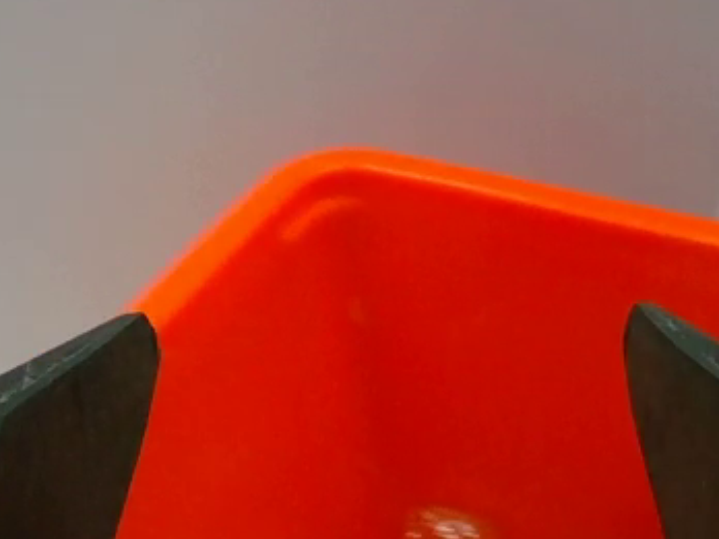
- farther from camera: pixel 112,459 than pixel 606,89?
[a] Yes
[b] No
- [b]
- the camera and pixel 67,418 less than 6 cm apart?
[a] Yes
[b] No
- [b]
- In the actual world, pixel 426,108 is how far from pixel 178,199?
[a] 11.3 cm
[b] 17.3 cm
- [b]
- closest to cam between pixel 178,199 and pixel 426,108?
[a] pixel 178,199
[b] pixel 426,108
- [b]
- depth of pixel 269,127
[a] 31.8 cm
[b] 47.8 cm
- [b]
